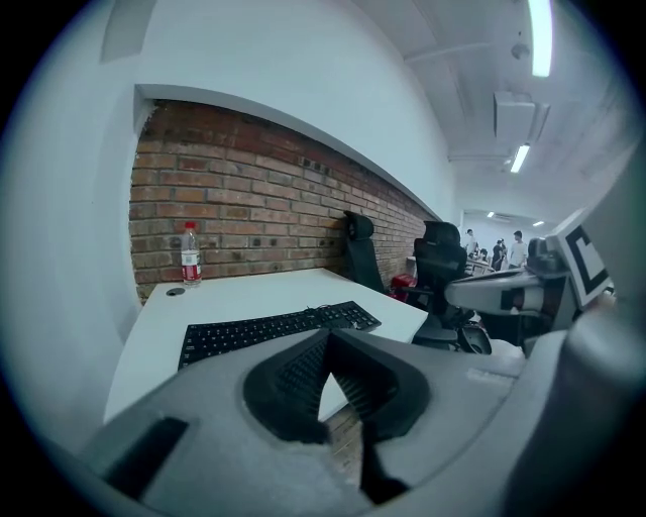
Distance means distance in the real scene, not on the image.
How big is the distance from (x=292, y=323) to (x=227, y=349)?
0.15 m

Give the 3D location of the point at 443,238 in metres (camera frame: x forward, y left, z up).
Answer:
(0.959, -0.841, 0.127)

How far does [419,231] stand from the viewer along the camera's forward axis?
2.01m

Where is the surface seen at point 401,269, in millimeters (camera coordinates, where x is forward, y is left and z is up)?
(1759, -890, -157)

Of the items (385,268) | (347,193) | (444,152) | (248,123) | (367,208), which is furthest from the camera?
(444,152)

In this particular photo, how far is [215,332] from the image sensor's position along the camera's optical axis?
0.24m

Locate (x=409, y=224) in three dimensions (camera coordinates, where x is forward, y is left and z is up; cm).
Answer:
(170.2, -97.8, 38.2)

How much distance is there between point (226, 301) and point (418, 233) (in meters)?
2.29

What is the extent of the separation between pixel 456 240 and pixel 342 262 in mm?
813

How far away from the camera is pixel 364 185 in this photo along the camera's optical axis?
1.02 m

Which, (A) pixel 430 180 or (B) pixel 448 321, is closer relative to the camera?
(B) pixel 448 321

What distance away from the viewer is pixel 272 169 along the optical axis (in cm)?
60.0

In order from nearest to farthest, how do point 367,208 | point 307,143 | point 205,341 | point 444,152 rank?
point 205,341 < point 307,143 < point 367,208 < point 444,152

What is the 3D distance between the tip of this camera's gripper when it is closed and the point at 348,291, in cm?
50.5

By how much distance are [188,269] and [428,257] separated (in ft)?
4.80

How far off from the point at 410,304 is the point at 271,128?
1503 mm

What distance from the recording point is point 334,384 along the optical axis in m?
0.21

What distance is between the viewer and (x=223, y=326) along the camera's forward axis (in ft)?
0.88

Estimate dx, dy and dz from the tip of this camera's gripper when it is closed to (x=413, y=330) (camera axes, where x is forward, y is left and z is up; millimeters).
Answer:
(259, -229, -154)

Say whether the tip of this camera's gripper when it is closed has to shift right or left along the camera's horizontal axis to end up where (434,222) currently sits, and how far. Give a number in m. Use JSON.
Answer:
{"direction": "right", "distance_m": 0.800}

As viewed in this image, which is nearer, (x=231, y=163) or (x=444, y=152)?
(x=231, y=163)

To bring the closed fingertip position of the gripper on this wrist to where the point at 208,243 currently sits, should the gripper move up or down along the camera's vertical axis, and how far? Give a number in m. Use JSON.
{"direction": "up", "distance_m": 0.101}

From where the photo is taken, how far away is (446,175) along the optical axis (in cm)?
228.4

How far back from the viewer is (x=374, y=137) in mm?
779

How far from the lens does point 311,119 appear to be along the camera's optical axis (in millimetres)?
502

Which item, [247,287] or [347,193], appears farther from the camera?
[347,193]

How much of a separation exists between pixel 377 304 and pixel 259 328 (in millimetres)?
385
